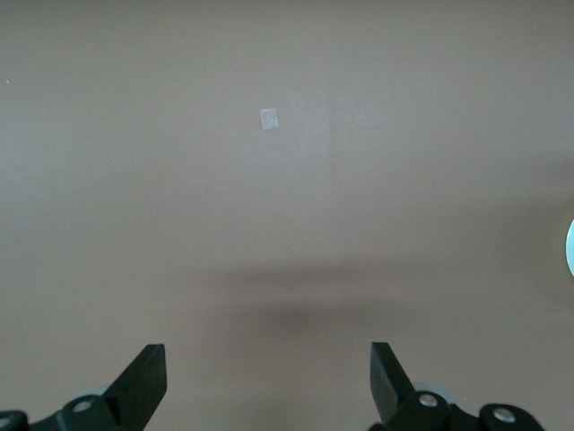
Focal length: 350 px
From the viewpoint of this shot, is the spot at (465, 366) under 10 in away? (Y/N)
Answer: N
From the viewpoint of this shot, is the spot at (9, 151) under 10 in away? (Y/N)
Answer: N
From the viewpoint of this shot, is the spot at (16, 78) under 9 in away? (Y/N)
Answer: N
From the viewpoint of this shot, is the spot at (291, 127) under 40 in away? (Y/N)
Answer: Y
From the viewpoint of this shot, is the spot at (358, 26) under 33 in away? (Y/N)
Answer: Y
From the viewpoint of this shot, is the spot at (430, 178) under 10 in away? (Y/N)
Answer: N
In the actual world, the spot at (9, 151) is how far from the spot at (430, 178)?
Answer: 26.3 in
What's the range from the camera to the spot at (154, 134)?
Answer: 21.3 in
